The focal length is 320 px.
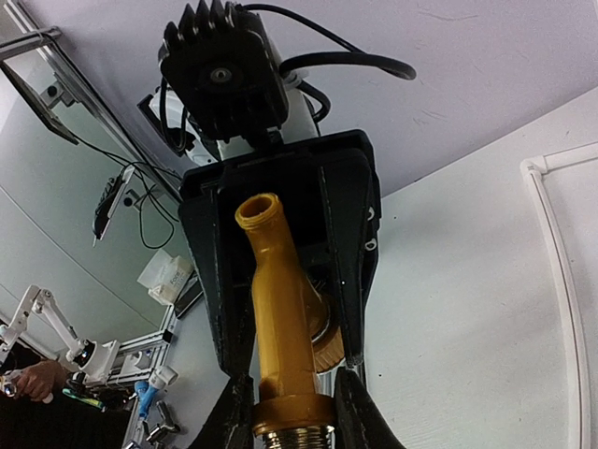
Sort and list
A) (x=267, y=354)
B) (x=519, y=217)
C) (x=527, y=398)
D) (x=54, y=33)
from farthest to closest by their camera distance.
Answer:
(x=54, y=33), (x=519, y=217), (x=527, y=398), (x=267, y=354)

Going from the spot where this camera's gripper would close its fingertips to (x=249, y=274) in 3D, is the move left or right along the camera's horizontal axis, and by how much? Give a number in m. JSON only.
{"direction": "left", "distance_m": 0.024}

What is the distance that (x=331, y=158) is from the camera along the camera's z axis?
140 mm

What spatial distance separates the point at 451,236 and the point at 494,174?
162mm

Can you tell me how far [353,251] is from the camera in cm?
11.7

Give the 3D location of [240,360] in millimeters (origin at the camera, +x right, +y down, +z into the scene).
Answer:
(-20, 52, 116)

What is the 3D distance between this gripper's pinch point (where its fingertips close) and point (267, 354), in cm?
1.5

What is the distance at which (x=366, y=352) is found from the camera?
0.443 meters

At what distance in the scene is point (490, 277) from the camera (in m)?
0.396

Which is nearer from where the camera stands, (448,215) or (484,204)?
(484,204)

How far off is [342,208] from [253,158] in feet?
0.184

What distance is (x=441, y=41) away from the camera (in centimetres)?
49.8

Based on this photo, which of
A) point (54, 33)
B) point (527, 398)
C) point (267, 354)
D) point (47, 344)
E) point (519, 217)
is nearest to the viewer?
point (267, 354)

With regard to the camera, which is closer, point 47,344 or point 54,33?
point 54,33

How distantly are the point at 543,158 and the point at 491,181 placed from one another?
4.41 inches

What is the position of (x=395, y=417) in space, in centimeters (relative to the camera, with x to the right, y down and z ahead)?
(13.0, 24.2, 34.2)

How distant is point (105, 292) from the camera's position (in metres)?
1.568

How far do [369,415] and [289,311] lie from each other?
1.85 inches

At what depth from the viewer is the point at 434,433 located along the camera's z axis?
297 mm

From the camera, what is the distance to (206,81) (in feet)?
0.347

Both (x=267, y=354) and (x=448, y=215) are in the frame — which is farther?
(x=448, y=215)

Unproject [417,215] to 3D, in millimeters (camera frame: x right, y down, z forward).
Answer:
(238, -18, 582)

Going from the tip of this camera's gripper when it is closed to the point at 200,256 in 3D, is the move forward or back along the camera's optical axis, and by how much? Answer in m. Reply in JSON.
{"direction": "forward", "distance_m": 0.035}

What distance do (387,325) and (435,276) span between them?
10.6 centimetres

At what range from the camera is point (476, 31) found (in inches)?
18.57

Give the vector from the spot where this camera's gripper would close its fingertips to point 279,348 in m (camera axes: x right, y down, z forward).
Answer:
(-0.006, -0.013, 0.001)

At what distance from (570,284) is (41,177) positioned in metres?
1.771
